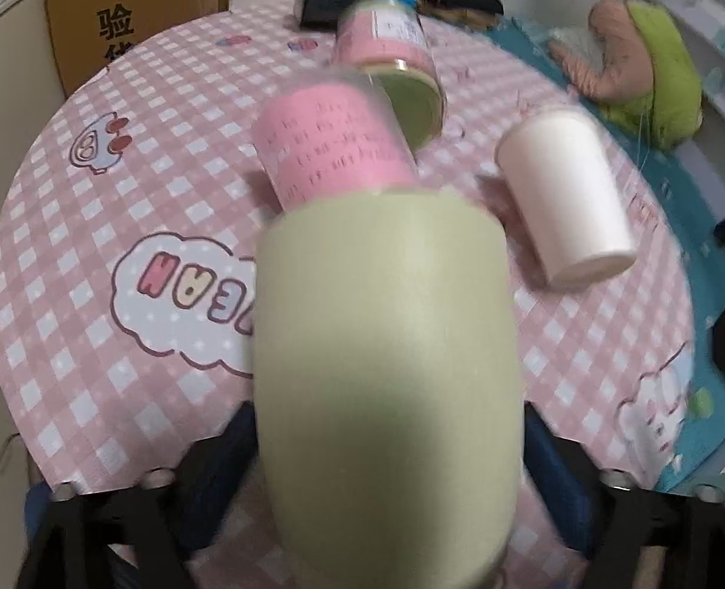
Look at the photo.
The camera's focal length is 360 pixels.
How far is the surface at [226, 221] from where the picture was taken (centimetres)? Number only.
16.7
Report the depth value at the surface at [196, 473]. Answer in centimetres. Number only.
7.3
What's the camera's distance to the surface at [165, 145] (centimetres)? Number only.
18.5
Please report the distance between the lens and the surface at [382, 222]. Answer in centimetres. Number only.
8.2
